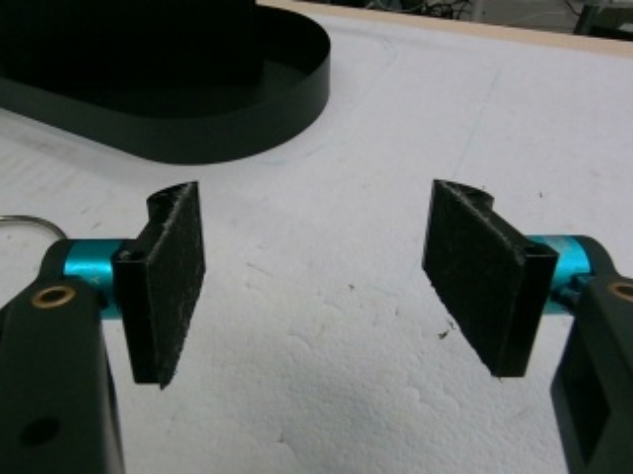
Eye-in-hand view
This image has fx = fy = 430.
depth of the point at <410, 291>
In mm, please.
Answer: roughly 176 millimetres
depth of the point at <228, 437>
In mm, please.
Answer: roughly 137 millimetres
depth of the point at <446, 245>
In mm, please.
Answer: roughly 101 millimetres
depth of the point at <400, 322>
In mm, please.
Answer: roughly 166 millimetres
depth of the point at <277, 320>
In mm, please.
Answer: roughly 167 millimetres
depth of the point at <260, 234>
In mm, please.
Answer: roughly 199 millimetres
